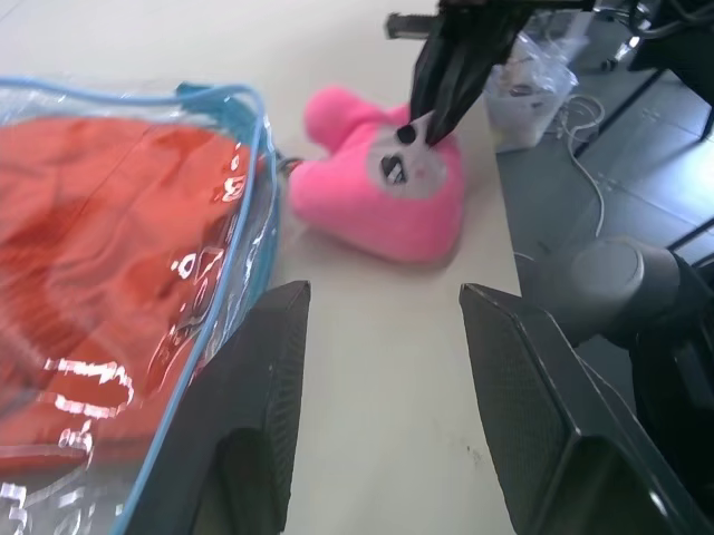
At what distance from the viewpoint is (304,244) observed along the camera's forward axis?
25.9 cm

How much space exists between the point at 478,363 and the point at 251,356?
4.8 centimetres

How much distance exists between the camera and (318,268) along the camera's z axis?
0.251m

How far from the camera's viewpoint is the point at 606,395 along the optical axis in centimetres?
6.1

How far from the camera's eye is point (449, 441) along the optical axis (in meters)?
0.198

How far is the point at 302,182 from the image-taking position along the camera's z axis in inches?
9.24

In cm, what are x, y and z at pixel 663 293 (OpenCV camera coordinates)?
(25.7, 2.1, 36.6)

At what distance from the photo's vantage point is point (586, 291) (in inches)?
15.31

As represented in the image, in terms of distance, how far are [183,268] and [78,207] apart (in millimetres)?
71

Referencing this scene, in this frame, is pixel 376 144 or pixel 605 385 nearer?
pixel 605 385

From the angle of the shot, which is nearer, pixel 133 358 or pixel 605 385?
pixel 605 385

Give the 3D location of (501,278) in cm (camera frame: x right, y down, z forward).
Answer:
(8.2, 0.5, 25.2)

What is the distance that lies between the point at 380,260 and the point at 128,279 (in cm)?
13.2

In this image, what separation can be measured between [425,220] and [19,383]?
0.201m

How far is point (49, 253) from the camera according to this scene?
0.213 m

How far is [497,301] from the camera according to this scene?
0.266 ft

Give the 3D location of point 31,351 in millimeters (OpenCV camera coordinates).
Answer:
(-140, 36, 186)

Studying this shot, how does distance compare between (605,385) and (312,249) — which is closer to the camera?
(605,385)

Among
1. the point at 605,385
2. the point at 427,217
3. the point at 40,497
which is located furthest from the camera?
the point at 427,217

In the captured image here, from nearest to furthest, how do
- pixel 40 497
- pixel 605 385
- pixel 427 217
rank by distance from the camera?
1. pixel 605 385
2. pixel 40 497
3. pixel 427 217

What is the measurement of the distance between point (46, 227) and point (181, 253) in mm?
73

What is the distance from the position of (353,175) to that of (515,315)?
16.7cm

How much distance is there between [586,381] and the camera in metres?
0.063
